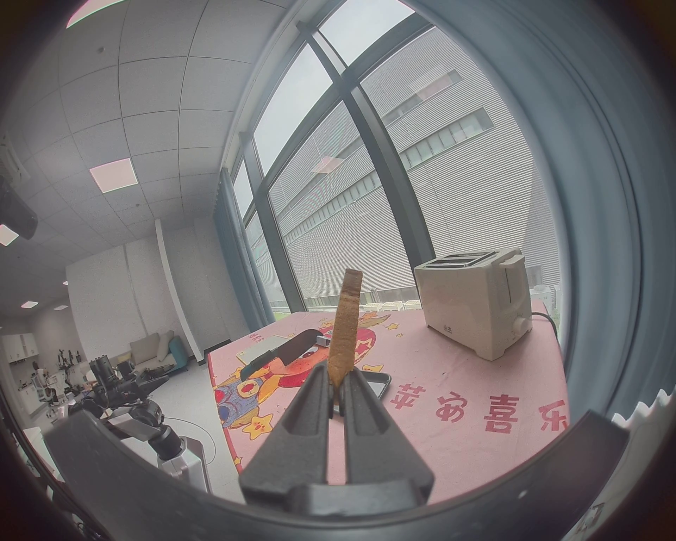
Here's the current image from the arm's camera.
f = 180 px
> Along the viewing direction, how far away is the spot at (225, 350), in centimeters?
76 cm.
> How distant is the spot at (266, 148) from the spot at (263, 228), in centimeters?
89 cm.
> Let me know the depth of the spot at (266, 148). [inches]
66 in.
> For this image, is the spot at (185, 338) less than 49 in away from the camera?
No.
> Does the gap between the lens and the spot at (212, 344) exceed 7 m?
No.
